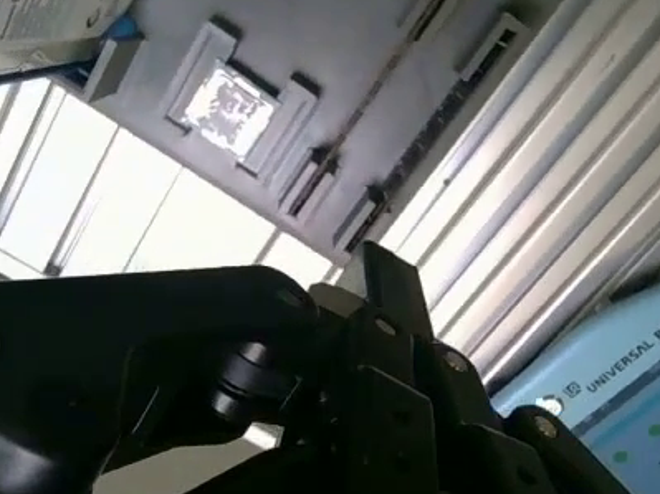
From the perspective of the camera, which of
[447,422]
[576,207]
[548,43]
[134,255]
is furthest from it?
[134,255]

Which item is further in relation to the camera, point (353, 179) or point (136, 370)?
point (353, 179)

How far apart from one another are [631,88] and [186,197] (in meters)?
0.25

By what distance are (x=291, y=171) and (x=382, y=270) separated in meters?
0.21

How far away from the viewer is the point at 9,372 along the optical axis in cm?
7.2

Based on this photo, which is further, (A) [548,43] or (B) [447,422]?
(A) [548,43]

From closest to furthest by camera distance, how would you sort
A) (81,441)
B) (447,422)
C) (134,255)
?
1. (81,441)
2. (447,422)
3. (134,255)

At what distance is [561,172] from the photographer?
1.184 ft

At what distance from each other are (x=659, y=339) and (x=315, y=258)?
202 mm

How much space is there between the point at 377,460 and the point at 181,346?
0.109 feet

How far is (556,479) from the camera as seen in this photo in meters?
0.10

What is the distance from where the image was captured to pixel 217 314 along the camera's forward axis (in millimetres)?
99

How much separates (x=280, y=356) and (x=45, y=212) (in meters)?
0.32

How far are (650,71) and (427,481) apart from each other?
0.33 meters

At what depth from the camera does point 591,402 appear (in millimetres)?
377

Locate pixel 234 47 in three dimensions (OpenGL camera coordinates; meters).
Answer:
(-0.047, 0.097, -0.331)

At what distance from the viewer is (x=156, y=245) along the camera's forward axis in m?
0.39

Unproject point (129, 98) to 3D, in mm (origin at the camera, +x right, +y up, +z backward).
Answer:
(-104, 77, -351)

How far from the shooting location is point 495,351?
403 millimetres

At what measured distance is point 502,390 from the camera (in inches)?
15.09

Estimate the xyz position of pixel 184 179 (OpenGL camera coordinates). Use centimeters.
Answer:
(-8.1, 3.7, -37.3)

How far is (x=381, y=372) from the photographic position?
0.319 ft

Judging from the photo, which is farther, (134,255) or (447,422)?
(134,255)
